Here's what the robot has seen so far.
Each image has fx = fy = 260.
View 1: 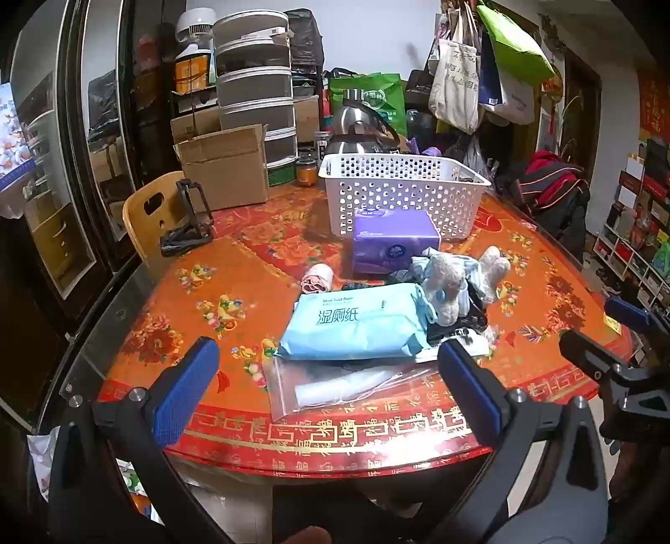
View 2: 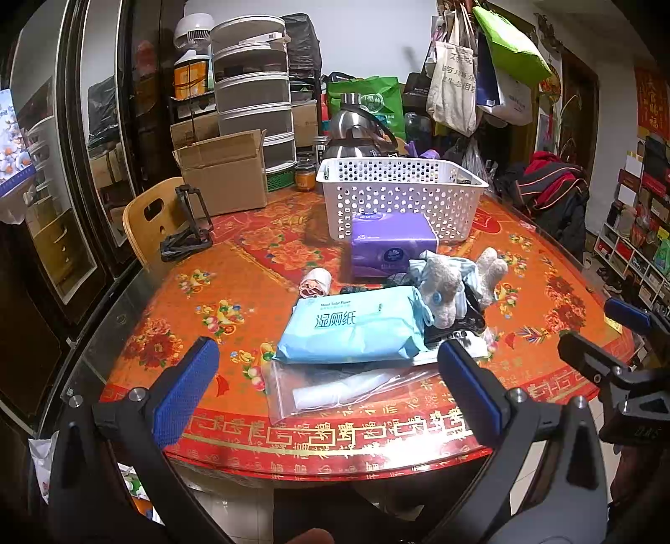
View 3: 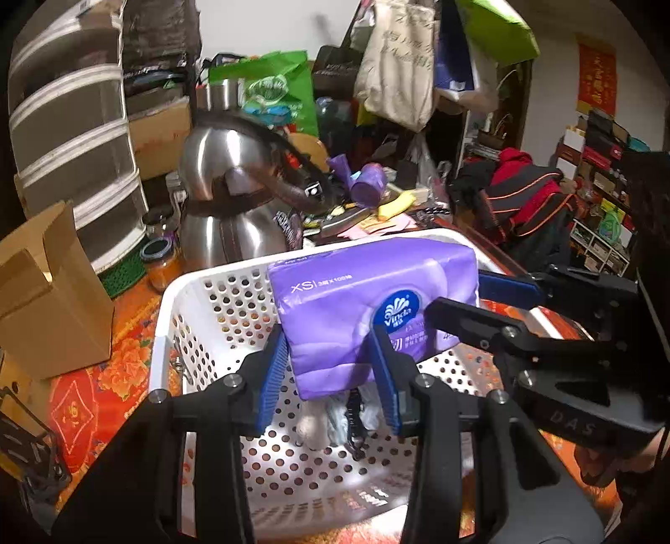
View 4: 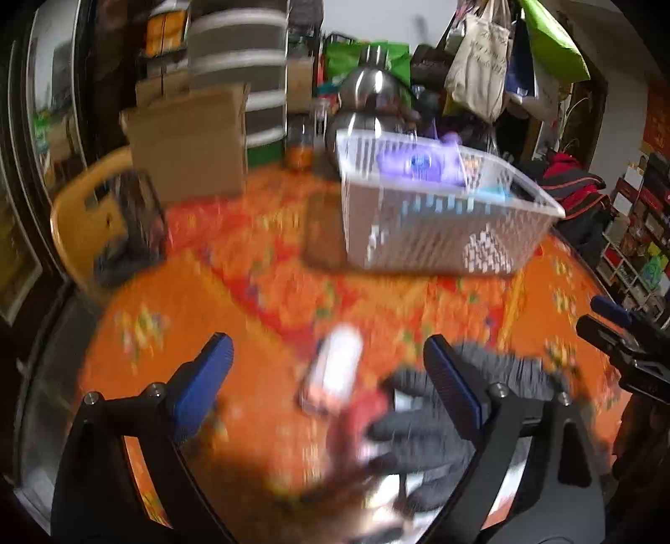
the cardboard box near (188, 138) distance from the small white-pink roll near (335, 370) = 406 millimetres.
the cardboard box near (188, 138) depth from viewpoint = 344 millimetres.
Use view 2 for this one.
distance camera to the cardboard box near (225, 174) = 574 millimetres.
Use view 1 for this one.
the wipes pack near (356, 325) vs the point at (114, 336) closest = The wipes pack near (356, 325).
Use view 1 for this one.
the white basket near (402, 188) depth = 384 millimetres.
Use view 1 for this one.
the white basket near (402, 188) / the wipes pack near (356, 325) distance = 246 millimetres.
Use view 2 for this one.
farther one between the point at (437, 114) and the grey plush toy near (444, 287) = The point at (437, 114).
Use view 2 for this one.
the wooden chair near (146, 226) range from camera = 549 millimetres.
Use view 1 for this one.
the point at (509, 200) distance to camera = 870 millimetres.
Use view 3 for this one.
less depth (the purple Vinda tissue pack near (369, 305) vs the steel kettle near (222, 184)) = The purple Vinda tissue pack.
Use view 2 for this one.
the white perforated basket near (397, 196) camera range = 390 millimetres.
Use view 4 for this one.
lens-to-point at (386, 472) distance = 135 millimetres.
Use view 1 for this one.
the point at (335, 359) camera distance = 230 millimetres.
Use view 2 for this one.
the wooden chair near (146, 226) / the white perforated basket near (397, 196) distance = 611 millimetres.
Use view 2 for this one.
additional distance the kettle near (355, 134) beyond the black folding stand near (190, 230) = 106 millimetres.
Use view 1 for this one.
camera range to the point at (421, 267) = 269 millimetres.
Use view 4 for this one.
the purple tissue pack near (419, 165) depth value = 303 millimetres.
